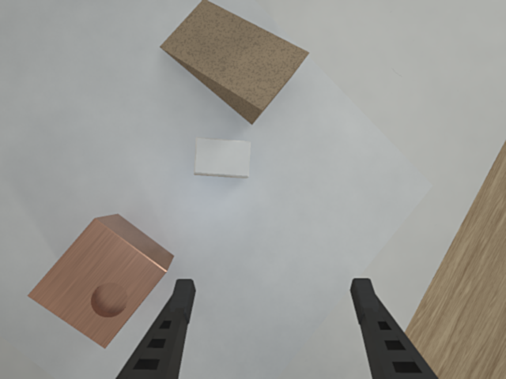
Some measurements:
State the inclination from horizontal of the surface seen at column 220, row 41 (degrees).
24 degrees
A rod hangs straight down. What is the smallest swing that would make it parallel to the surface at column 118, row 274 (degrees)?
90 degrees
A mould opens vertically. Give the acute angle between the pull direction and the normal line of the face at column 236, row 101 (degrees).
90 degrees
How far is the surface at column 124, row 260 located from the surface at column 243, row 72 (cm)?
16 cm
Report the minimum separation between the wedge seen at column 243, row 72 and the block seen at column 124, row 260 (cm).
13 cm
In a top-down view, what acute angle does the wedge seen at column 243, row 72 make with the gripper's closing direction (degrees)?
40 degrees
